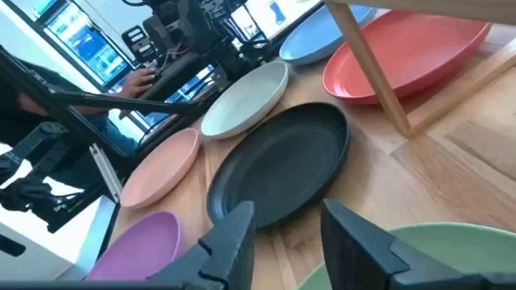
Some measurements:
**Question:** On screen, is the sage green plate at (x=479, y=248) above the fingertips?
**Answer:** No.

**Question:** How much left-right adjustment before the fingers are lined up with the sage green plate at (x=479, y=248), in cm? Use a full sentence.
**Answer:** The off-center distance of the sage green plate from the gripper centerline is 11.9 centimetres right.

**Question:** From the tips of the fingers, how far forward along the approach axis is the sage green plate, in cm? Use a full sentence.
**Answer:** The forward offset of the sage green plate from the gripper's fingertips along the tool axis is 5.8 centimetres.

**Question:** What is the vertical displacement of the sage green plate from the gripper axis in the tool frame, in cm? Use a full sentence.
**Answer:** Aligning the fingers with the sage green plate, as seen in the wrist camera, takes a vertical move of 5.7 centimetres down.

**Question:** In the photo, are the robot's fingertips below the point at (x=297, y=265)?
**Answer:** No.

